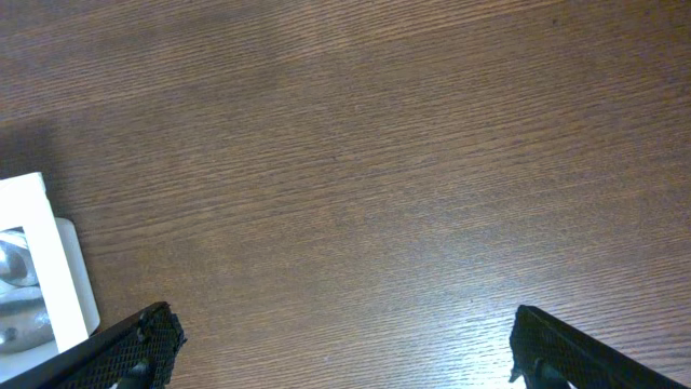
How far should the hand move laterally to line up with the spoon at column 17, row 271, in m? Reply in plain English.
Measured sideways from the fingers, the position of the spoon at column 17, row 271 is 0.228 m left.

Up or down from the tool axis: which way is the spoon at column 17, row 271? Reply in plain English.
In the gripper's frame, pointing straight at the spoon at column 17, row 271 requires the gripper to move down.

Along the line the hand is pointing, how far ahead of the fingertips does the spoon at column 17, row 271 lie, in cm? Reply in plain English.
Along the tool axis, the spoon at column 17, row 271 sits beyond the tool tip by 12.5 cm.

